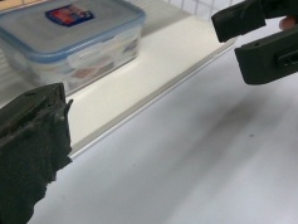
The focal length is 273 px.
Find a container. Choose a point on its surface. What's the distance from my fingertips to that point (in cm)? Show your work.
Where the fingertips would meet: at (199, 101), depth ≈ 11.2 cm
Container: at (68, 35), depth ≈ 22.4 cm
Forward = object depth − fingertip depth = 22.4 − 11.2 = 11.2 cm
Right of the fingertips ≈ -9.7 cm
Down from the fingertips ≈ -4.7 cm
Total distance = √(forward² + right² + down²) = √(11.2² + (-9.7)² + (-4.7)²) = 15.5 cm
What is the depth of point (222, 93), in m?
0.296
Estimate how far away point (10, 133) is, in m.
0.063
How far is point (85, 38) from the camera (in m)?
0.224
